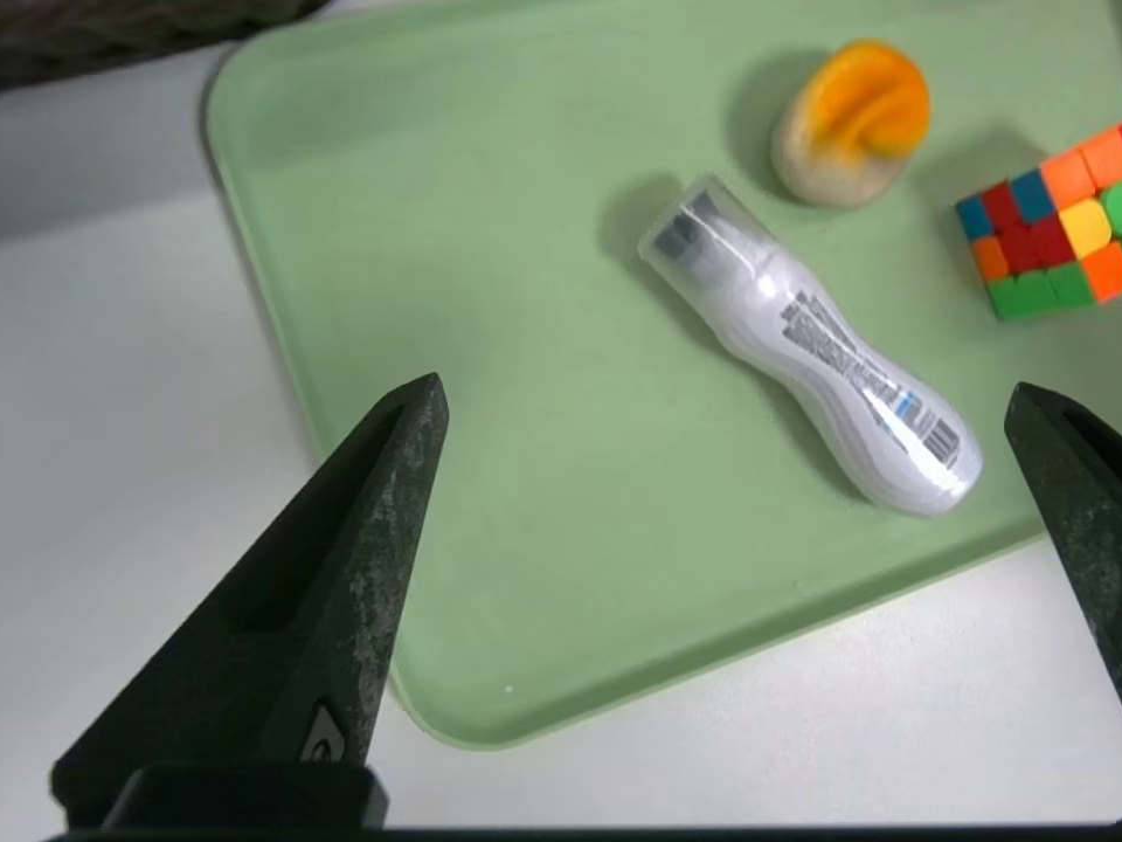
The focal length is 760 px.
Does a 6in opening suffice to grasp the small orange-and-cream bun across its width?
Yes
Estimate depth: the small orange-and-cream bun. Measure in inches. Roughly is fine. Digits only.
11
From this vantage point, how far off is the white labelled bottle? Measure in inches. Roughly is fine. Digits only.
11
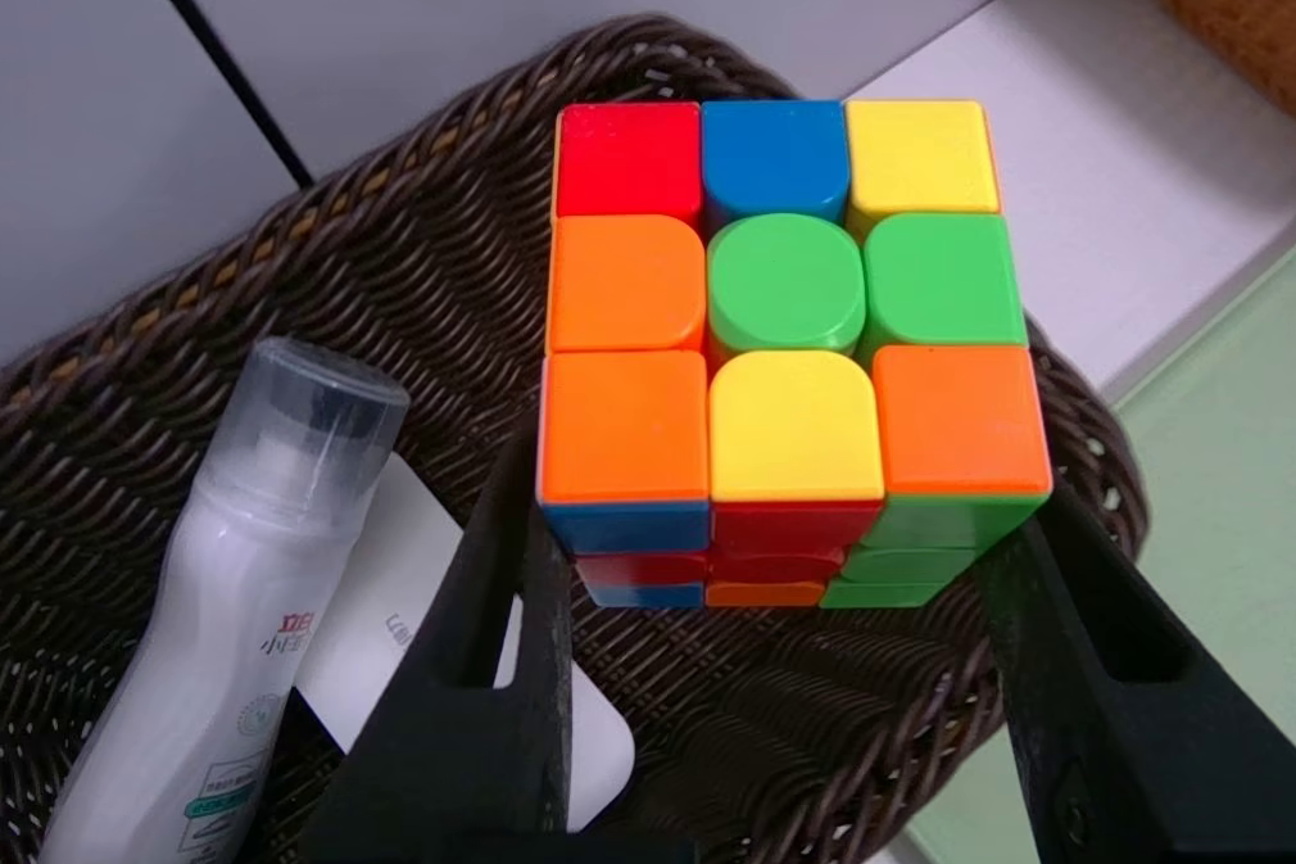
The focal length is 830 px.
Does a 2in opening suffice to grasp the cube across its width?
Yes
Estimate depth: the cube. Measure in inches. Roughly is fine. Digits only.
4
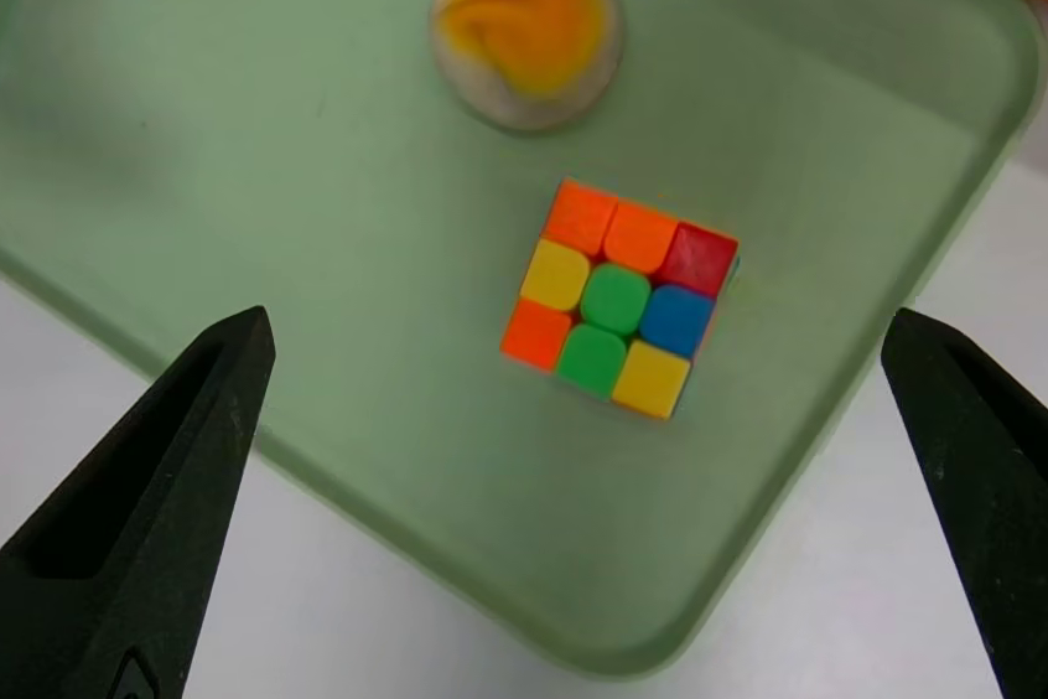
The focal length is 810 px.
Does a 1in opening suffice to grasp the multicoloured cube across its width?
No
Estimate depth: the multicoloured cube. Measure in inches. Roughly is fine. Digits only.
9
